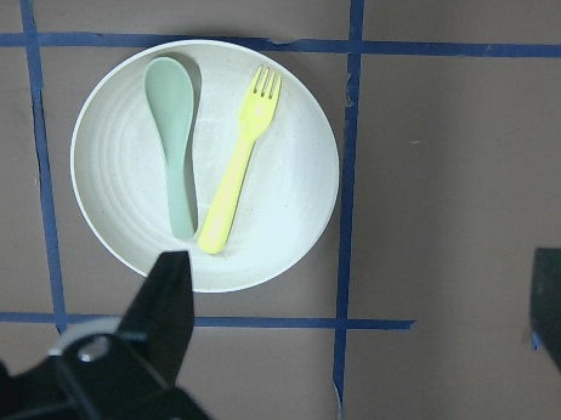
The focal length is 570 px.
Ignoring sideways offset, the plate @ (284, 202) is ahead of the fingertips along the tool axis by 11 in.
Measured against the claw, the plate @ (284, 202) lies left.
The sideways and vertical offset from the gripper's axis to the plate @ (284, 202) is 2 in to the left and 3 in down.
